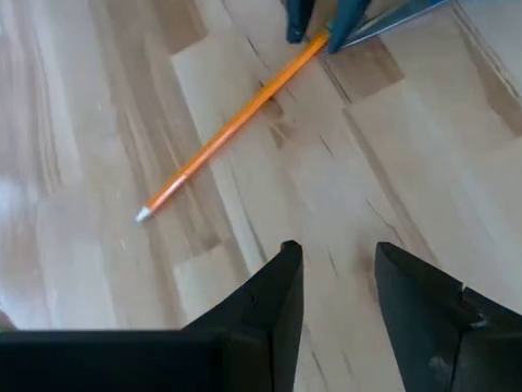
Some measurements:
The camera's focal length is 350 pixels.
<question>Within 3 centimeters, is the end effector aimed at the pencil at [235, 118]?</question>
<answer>No.</answer>
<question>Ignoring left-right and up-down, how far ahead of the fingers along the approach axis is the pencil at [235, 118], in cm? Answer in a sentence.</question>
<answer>Depth-wise, along the approach, the pencil at [235, 118] lies in front of the fingers by 13.4 centimeters.</answer>
